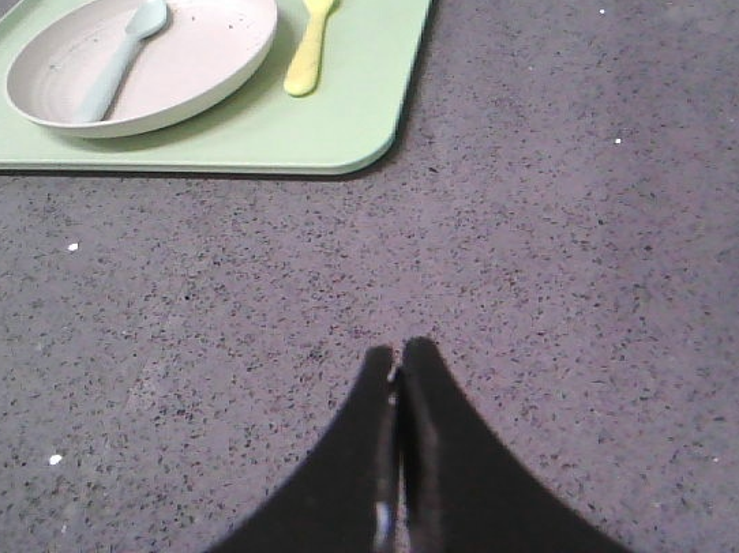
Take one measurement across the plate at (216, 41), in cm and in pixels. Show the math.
Real size ≈ 19.0 cm
Edges: (10, 102), (277, 13)
Apparent size = √((277 - 10)² + (102 - 13)²) = 281 px
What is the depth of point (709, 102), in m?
0.40
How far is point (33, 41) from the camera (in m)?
0.51
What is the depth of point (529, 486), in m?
0.07
